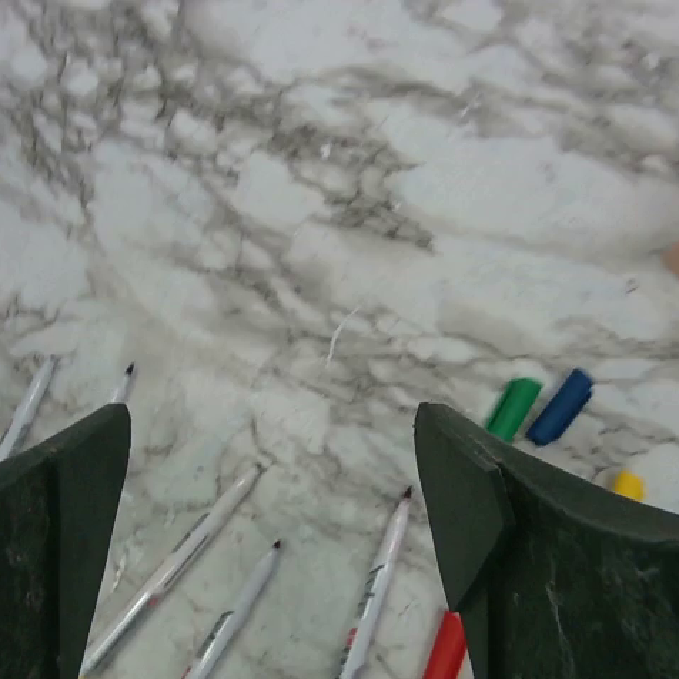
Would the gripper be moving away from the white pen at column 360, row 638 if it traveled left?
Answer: yep
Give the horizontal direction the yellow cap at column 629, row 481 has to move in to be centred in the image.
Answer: left
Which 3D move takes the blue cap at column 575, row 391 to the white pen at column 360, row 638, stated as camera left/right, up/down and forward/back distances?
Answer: left 4.2 inches, then down 4.2 inches, then back 0.9 inches
